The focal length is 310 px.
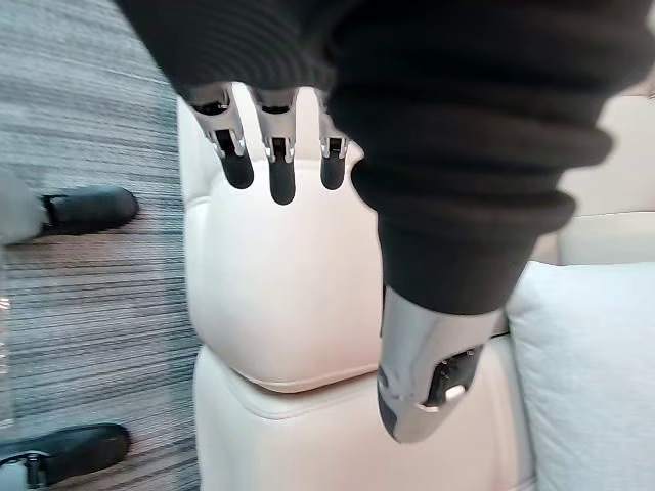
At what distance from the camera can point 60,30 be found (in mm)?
486

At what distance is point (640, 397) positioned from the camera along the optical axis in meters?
0.323

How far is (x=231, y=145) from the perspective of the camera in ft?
0.479

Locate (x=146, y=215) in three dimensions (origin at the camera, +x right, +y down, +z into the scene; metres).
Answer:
(-0.324, -0.067, 0.537)

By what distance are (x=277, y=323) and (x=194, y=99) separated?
19.1cm

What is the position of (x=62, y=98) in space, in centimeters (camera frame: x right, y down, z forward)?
(-42.3, -24.1, 48.3)

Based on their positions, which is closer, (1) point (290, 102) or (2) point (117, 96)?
(1) point (290, 102)

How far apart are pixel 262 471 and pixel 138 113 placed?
570 mm

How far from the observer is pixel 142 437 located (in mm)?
520

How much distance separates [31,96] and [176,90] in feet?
1.945

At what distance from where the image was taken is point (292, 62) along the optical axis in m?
0.065

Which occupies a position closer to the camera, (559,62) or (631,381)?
(559,62)

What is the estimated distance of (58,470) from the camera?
1.471 feet

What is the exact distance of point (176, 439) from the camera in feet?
1.785

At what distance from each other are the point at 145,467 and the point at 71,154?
0.519 m

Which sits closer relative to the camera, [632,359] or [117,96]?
[632,359]

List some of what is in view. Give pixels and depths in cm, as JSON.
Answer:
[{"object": "pale cushion", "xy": [594, 380], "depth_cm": 35.0}]

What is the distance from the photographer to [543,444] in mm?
392
